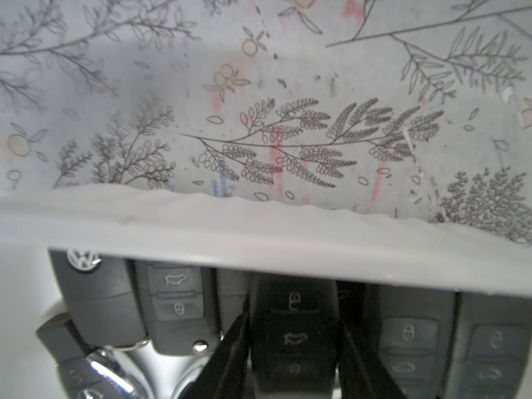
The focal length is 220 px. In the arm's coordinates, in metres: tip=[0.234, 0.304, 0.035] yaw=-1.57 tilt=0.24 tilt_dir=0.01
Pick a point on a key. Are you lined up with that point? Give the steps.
Key: pixel (293, 332)
Where the gripper would land: (294, 327)
Gap right in the picture ~ -0.001 m
Gap up in the picture ~ 0.011 m, after correcting for the viewing angle (in raw pixels, the point is below the landing spot)
Picture right, in the arm's axes = (cos(yaw), sin(yaw)) = (cos(-1.57), sin(-1.57)) = (0.001, -1.000)
Picture up, in the arm's axes = (-sin(yaw), cos(yaw)) = (1.000, 0.001)
Move = gap right * picture right + gap up * picture up = -0.001 * (0.001, -1.000) + 0.011 * (1.000, 0.001) = (0.011, 0.001) m
Goal = tip + move = (0.234, 0.304) + (0.011, 0.001) = (0.245, 0.305) m
Length of the move = sqrt(0.011**2 + 0.001**2) = 0.011 m
Lined up (within 0.02 m)? 0.011 < 0.02, so yes
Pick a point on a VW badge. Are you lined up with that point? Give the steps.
VW badge: pixel (83, 258)
Where the gripper would land: (294, 327)
Gap right in the picture ~ -0.085 m
Gap up in the picture ~ 0.028 m
Picture right, in the arm's axes = (cos(yaw), sin(yaw)) = (cos(-1.57), sin(-1.57)) = (0.001, -1.000)
Picture up, in the arm's axes = (-sin(yaw), cos(yaw)) = (1.000, 0.001)
Move = gap right * picture right + gap up * picture up = -0.085 * (0.001, -1.000) + 0.028 * (1.000, 0.001) = (0.028, 0.085) m
Goal = tip + move = (0.234, 0.304) + (0.028, 0.085) = (0.262, 0.389) m
Length of the move = sqrt(0.028**2 + 0.085**2) = 0.089 m
Lined up (within 0.02 m)? 0.089 >= 0.02, so no
